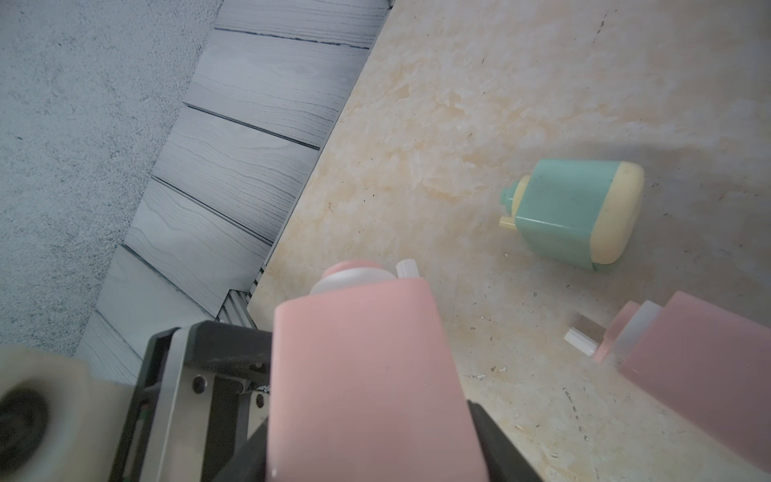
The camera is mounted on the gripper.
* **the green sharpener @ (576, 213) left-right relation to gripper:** right
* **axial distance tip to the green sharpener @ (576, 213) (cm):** 10.8
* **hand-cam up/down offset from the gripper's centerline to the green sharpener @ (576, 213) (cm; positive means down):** -3.3
